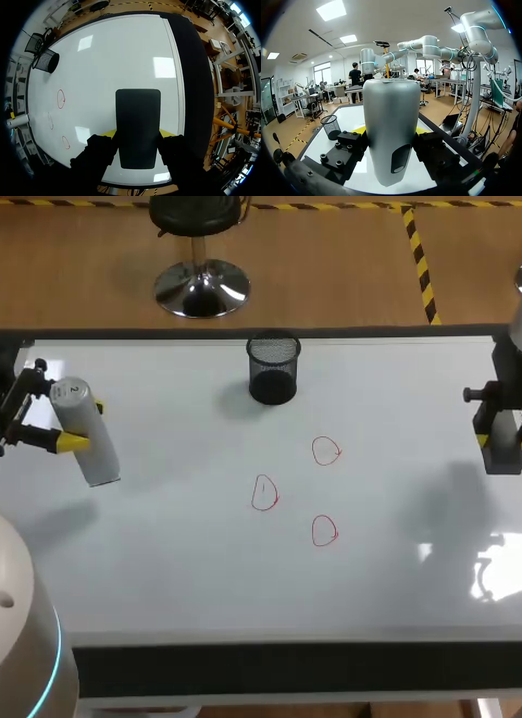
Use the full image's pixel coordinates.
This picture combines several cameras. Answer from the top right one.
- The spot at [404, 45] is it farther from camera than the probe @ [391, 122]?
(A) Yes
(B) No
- A
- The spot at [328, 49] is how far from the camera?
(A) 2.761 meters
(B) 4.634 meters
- A
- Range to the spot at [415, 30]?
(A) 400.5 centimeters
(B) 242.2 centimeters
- B
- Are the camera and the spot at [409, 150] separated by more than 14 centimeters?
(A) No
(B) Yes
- A
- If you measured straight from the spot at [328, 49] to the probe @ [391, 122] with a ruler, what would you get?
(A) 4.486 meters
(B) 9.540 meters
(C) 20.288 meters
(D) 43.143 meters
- A
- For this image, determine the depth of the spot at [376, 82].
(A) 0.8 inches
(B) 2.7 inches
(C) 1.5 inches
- B
